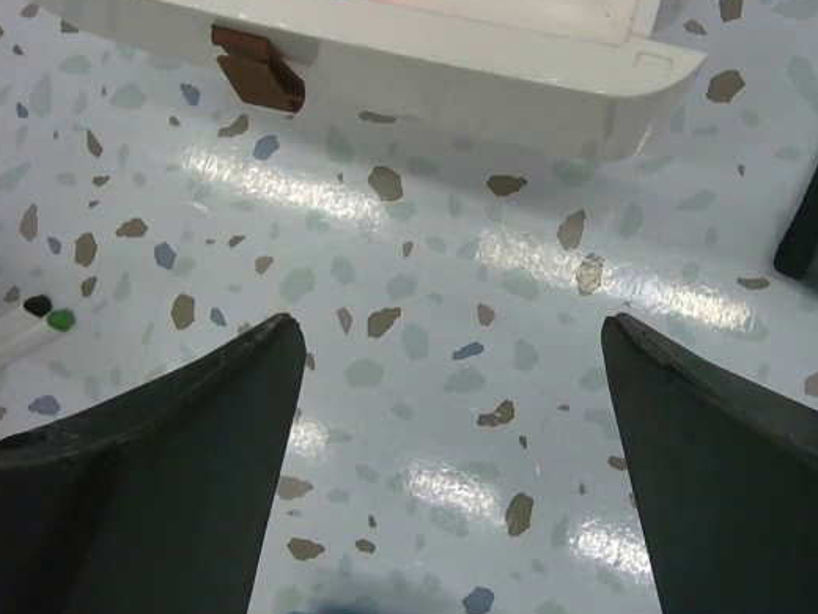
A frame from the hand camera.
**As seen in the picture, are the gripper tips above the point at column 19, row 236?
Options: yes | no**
no

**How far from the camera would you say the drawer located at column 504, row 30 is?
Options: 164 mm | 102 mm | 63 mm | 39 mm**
164 mm

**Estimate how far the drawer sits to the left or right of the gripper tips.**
right 14 mm

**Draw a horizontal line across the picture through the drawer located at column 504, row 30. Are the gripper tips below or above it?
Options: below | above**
below

